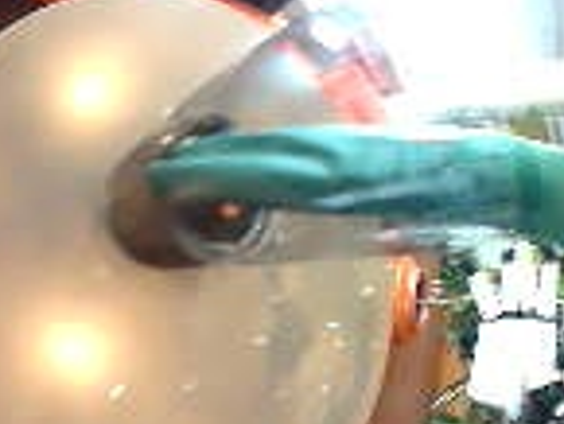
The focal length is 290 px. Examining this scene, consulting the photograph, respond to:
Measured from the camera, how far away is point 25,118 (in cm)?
17.4

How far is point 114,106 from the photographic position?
0.792 feet

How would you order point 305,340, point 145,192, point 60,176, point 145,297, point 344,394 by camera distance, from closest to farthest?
point 145,192
point 60,176
point 145,297
point 305,340
point 344,394

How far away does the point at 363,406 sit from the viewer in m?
0.555

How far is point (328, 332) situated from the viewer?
462mm

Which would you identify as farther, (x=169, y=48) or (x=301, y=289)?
(x=301, y=289)

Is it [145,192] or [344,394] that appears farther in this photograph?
[344,394]

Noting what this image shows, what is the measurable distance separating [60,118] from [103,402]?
246 millimetres

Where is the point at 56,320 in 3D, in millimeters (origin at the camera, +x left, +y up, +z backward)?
(166, -76, -162)

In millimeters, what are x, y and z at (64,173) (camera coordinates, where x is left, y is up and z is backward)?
(169, 40, -193)

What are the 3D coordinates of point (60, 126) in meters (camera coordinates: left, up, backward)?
(0.175, 0.082, -0.197)

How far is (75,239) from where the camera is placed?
0.190 m

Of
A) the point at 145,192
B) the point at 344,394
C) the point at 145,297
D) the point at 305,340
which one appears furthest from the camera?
the point at 344,394

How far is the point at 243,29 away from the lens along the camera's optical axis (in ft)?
1.430

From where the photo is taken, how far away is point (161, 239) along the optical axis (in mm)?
178

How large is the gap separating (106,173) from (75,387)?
0.184 metres

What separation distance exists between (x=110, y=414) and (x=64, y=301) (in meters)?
0.107

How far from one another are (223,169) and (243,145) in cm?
1.3

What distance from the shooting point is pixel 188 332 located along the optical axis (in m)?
0.255

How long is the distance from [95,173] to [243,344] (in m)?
0.240

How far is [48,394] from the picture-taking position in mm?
141

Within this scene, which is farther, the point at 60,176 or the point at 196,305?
the point at 196,305

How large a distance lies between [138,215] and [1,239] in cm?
10.6
